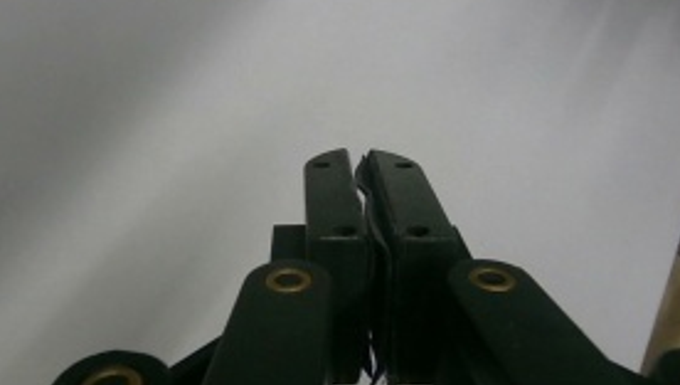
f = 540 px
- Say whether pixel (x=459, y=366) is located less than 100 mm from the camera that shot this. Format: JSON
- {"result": true}
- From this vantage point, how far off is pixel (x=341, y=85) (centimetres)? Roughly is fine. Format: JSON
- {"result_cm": 20}
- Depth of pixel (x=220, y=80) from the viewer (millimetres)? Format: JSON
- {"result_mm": 181}
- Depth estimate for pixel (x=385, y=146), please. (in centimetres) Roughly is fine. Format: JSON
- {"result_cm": 20}
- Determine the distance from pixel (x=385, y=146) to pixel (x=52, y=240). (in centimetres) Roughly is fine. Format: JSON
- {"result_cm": 11}
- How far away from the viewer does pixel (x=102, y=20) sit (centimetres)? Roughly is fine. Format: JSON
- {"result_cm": 17}
